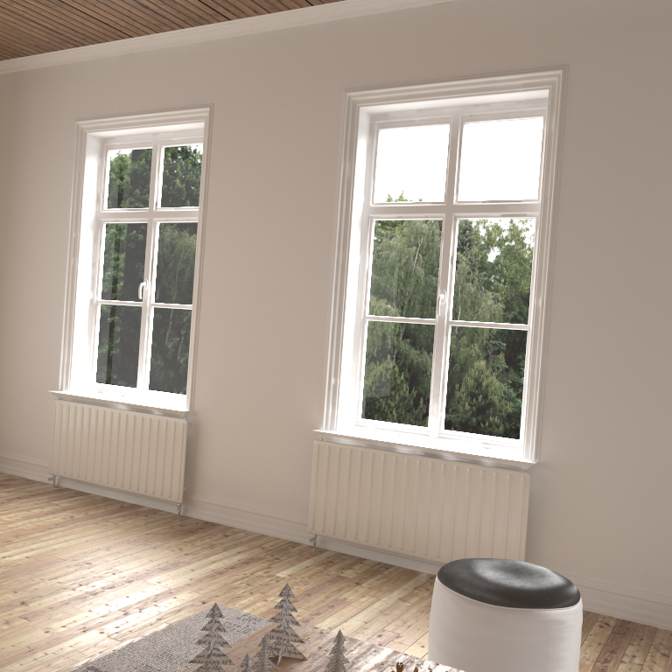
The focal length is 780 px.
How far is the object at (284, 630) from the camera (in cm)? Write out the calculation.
Edges: (286, 583), (303, 660)
Physical span ≈ 22.7 cm
Apparent span = √((303 − 286)² + (660 − 583)²) = 79 px
Depth = focal length × physical span / apparent span = 780 × 22.7 / 79 = 224.1 cm
